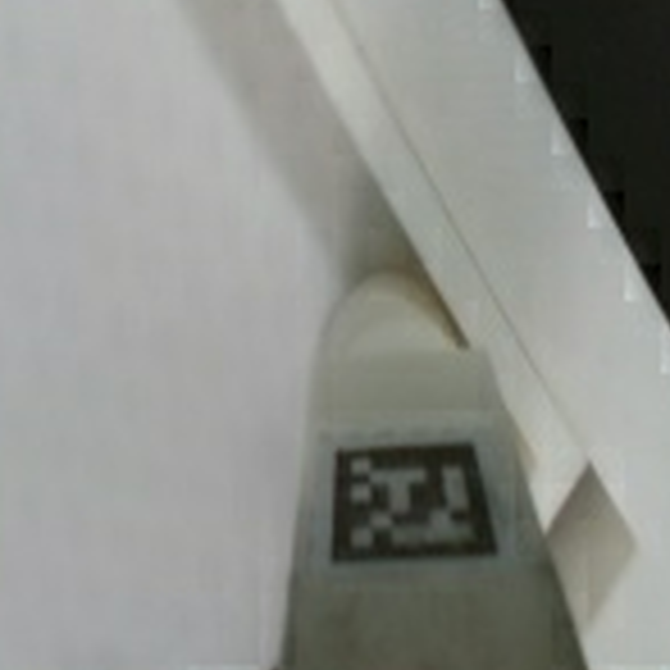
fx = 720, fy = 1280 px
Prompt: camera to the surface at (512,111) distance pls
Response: That's 12.6 centimetres.

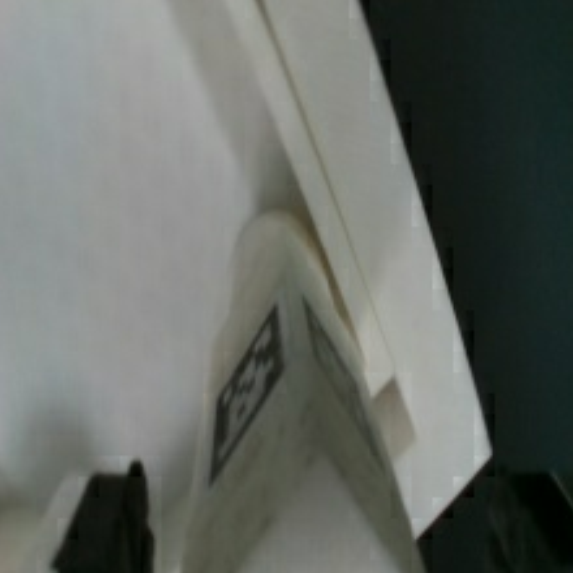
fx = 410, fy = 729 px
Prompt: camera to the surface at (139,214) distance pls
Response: That's 14.0 centimetres.

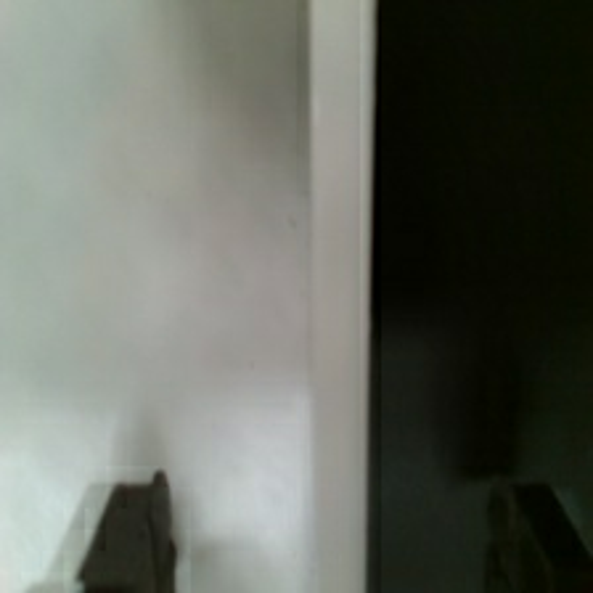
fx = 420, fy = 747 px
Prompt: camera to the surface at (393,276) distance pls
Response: That's 8.1 centimetres.

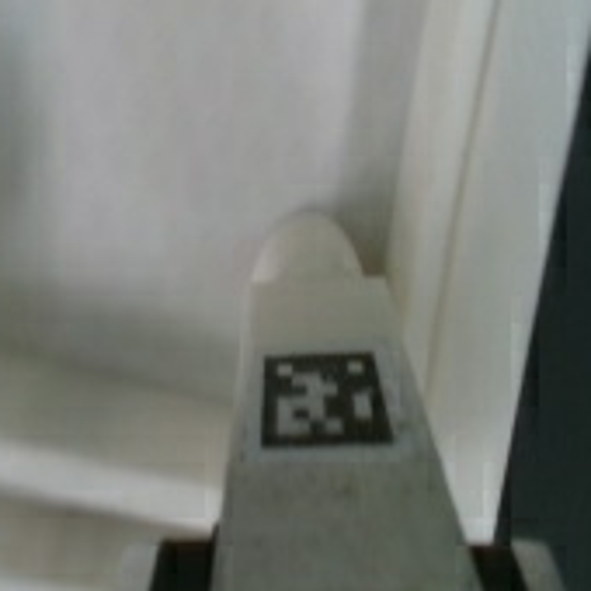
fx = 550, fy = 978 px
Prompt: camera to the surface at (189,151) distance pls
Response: That's 14.6 centimetres.

